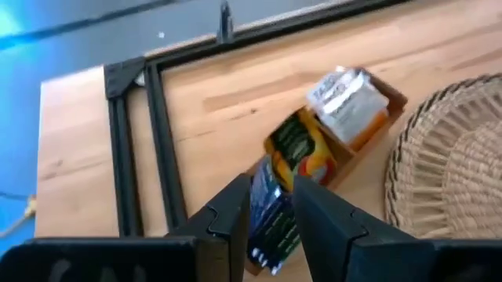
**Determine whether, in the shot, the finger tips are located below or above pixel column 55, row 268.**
Above

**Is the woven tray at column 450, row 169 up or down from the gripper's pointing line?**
Down

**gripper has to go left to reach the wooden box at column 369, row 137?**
No

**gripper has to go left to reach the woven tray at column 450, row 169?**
No

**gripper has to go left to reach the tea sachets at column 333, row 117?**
No

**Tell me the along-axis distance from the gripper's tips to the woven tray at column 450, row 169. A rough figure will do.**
Around 174 mm

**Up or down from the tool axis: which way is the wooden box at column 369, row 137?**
Down

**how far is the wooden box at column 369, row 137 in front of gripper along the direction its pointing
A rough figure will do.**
Around 174 mm

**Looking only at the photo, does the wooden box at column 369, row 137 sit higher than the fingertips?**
Yes

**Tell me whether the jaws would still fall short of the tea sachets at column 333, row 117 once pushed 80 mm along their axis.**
Yes

